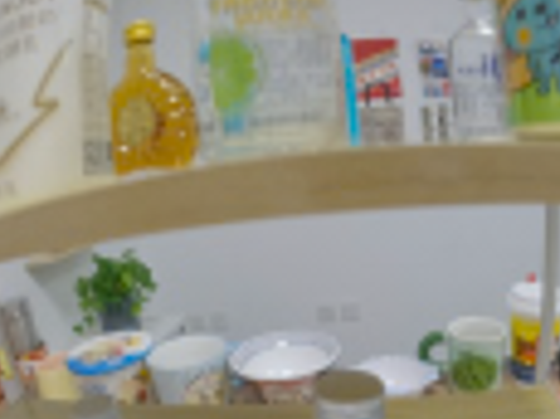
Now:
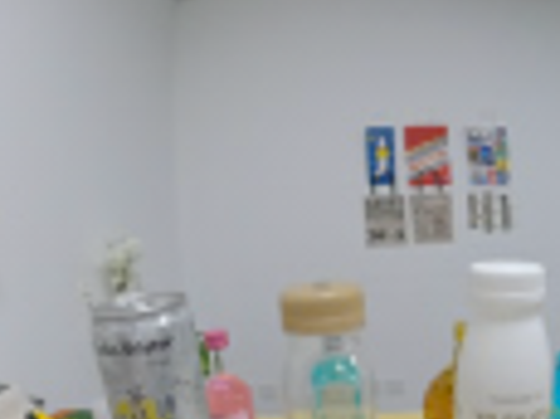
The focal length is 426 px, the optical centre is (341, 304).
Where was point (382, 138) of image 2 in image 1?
hidden
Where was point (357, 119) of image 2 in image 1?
hidden
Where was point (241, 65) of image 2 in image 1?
out of view
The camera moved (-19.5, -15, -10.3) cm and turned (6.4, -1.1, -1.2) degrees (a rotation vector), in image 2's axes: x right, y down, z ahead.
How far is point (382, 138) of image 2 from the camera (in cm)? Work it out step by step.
In image 1: hidden, so can't triangulate
Depth by eye ≈ 187.7 cm
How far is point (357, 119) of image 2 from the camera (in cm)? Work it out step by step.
In image 1: hidden, so can't triangulate
Depth by eye ≈ 186.4 cm
